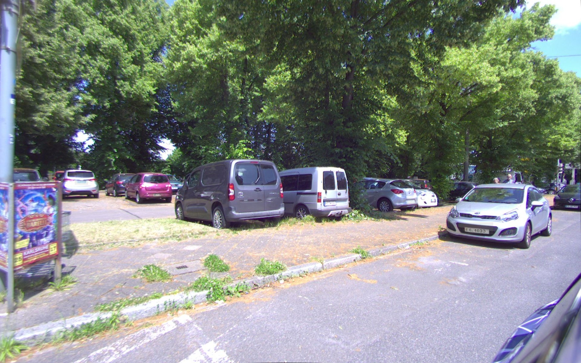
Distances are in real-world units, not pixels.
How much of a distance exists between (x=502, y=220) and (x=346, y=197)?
4070mm

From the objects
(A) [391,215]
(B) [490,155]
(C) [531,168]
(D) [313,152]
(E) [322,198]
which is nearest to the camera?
(E) [322,198]

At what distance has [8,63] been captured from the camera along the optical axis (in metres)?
3.33

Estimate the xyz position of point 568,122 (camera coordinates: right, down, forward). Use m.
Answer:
(22.91, -4.35, 24.39)

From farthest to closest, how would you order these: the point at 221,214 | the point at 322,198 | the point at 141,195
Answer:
the point at 141,195, the point at 322,198, the point at 221,214

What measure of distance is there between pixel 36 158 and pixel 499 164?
41516mm

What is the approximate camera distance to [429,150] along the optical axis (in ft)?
56.0

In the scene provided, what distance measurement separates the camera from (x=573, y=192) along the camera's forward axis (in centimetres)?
1689

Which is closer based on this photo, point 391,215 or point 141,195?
point 391,215

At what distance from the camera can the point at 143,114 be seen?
31335 millimetres

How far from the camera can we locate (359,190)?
36.6 ft

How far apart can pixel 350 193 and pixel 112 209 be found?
949cm

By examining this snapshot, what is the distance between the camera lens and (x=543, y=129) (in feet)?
75.2

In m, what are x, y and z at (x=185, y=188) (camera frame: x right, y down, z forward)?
(-3.15, 0.30, 9.38)

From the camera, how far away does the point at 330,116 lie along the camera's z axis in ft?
35.0

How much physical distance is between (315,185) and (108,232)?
213 inches

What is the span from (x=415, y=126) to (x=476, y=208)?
13566 millimetres

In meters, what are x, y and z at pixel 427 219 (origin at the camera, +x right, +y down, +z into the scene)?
(4.84, 1.38, 10.32)

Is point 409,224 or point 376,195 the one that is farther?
point 376,195

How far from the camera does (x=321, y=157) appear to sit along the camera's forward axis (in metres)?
12.9

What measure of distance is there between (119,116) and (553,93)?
3304 cm

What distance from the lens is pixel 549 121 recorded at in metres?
22.5

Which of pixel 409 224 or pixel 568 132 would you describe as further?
pixel 568 132
